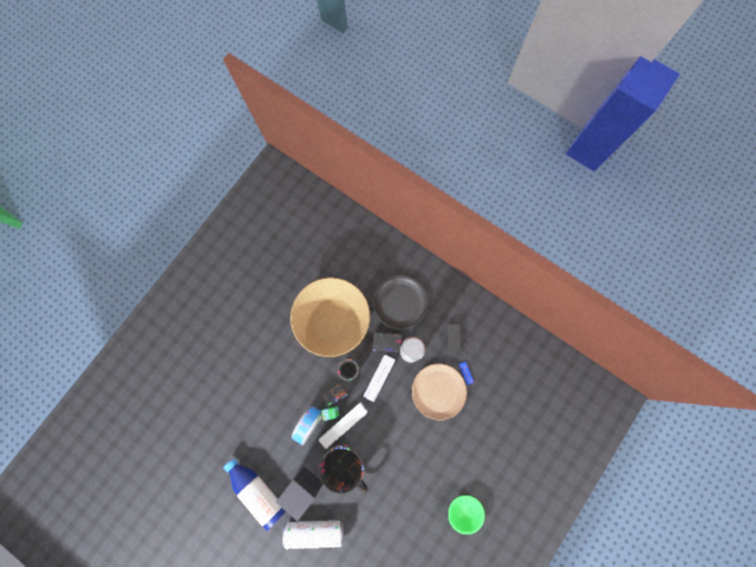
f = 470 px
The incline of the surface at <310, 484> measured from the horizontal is 90°.
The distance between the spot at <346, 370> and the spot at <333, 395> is 2.7 inches.
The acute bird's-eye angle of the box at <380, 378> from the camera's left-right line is 62°.
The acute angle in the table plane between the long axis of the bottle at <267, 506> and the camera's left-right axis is 47°.
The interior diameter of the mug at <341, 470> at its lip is 3.7 inches.
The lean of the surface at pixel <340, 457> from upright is 90°.
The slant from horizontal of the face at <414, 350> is 0°.
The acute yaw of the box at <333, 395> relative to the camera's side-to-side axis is 30°.
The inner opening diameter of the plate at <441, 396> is 5.1 inches.
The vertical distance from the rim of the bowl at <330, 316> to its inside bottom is 3.3 inches.
